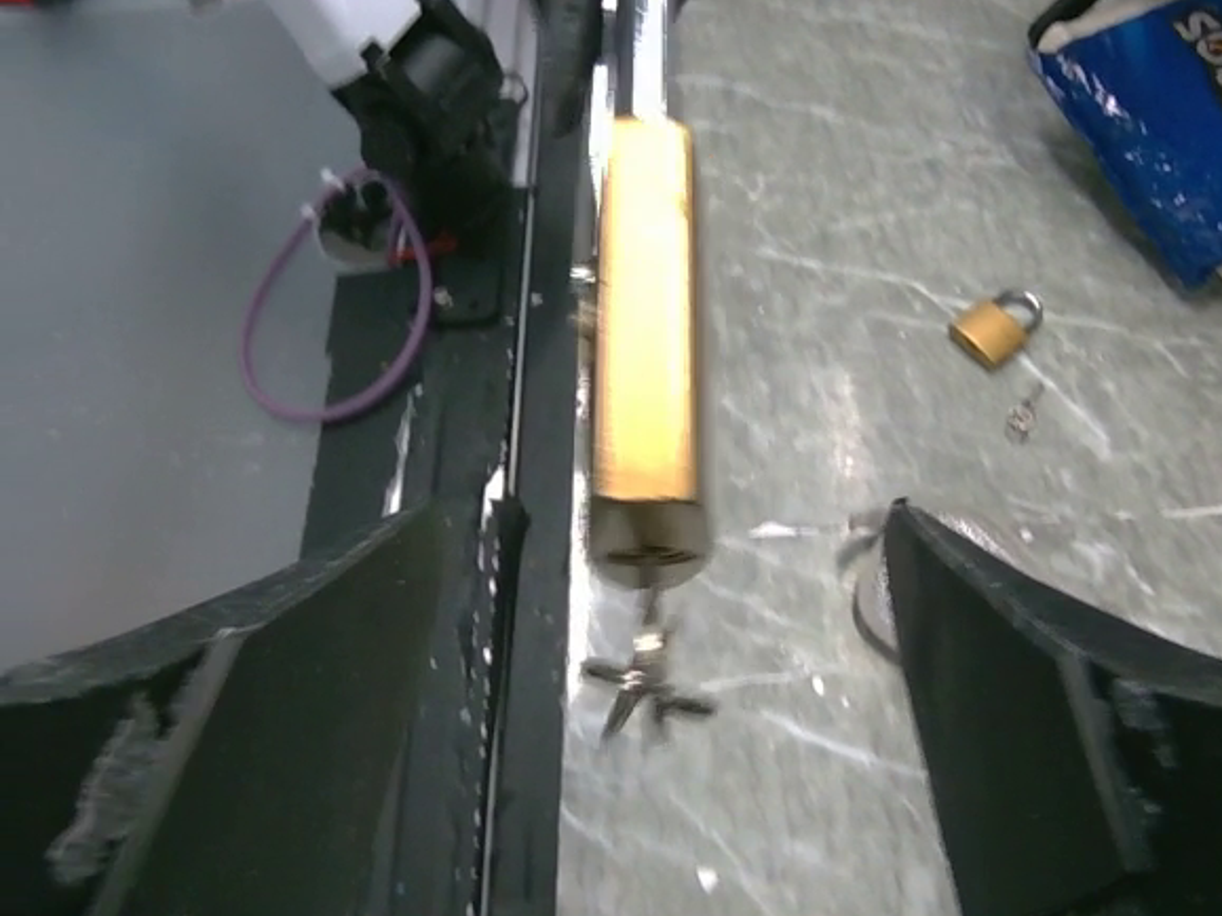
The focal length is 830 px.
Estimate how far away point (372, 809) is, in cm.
11.9
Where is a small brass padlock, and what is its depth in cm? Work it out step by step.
Location: (993, 334)
Opposite edges: (982, 302), (1020, 350)
Apparent span = sqrt((1020 - 982)^2 + (350 - 302)^2) = 61 px
Physical span: about 3.7 cm
Depth = focal length * physical span / apparent span = 830 * 3.7 / 61 = 50.3 cm
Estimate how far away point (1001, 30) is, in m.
0.628
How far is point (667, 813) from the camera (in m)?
0.408
